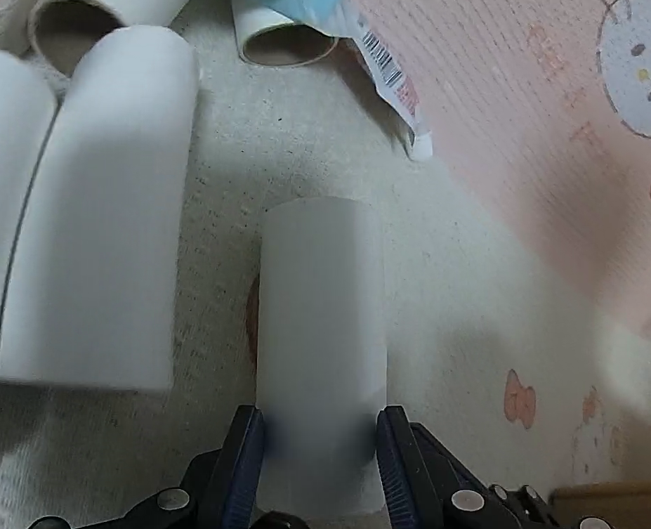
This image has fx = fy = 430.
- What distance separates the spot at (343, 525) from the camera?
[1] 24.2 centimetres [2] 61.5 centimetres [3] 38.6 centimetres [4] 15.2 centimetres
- 4
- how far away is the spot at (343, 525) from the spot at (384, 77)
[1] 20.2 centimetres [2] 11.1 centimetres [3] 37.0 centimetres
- 1
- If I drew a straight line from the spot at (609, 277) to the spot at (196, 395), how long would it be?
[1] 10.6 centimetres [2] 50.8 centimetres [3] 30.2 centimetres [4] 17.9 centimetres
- 2
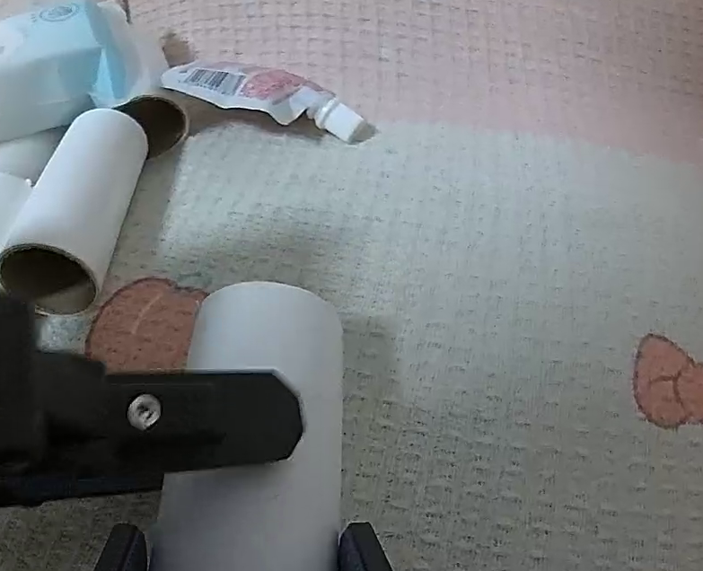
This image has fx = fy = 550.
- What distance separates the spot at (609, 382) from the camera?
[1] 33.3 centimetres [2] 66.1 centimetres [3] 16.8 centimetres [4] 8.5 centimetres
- 3
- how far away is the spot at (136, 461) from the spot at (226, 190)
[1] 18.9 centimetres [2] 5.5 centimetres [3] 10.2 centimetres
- 1
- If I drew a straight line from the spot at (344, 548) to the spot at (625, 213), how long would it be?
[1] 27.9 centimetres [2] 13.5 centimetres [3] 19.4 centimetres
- 3
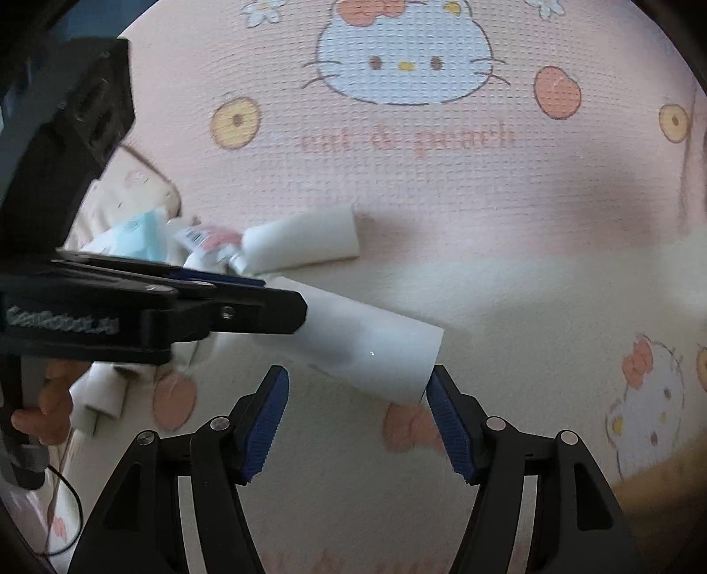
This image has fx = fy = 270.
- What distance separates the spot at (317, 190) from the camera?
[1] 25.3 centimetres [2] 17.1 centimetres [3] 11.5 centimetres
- 1
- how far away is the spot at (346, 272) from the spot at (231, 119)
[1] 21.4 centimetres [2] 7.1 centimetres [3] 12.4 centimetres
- 1
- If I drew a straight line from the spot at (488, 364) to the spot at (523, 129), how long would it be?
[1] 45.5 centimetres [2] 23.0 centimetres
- 2
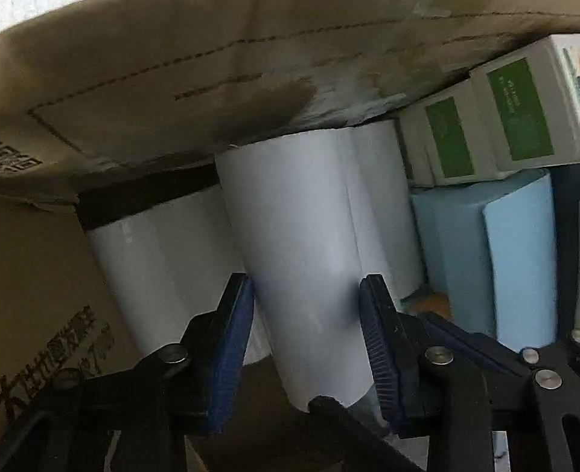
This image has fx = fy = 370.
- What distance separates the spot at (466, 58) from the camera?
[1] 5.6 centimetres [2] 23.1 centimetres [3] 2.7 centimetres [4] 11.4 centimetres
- 4
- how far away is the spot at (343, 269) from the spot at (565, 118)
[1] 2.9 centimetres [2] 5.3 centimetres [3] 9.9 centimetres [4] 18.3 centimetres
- 3
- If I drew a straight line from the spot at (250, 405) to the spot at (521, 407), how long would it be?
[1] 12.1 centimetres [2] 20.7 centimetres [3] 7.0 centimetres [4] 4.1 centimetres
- 2
